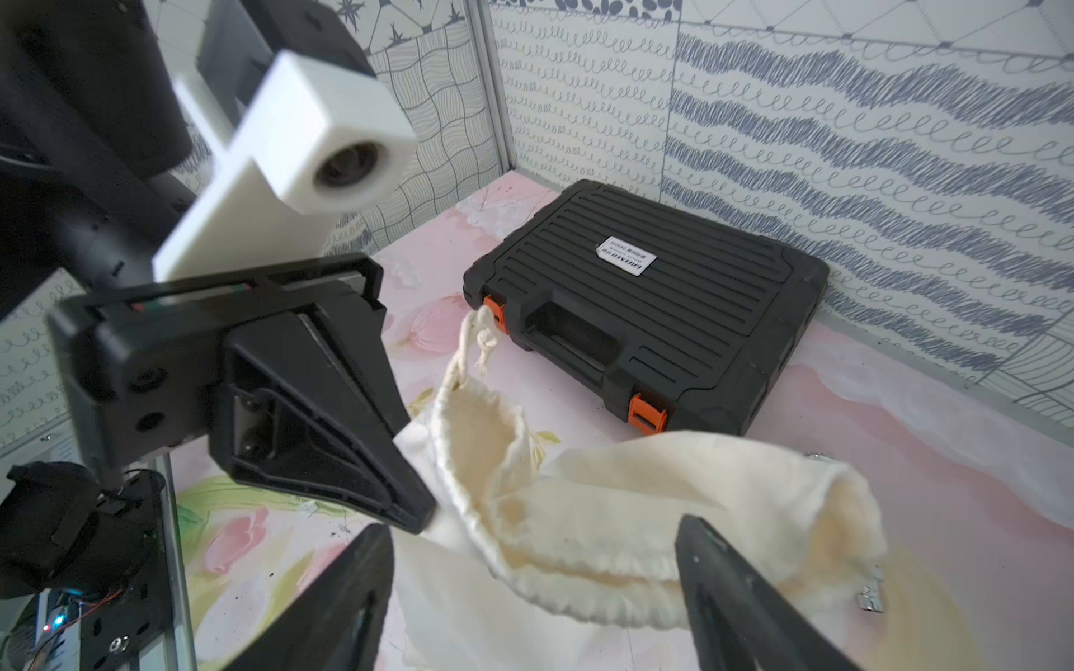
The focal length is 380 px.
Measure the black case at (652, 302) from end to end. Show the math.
Real size ≈ 35.8 cm
Edges: (515, 230), (780, 370)
Apparent size = sqrt((780 - 515)^2 + (370 - 230)^2) = 300 px
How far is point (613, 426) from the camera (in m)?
0.424
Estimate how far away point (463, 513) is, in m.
0.107
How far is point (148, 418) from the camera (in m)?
0.119
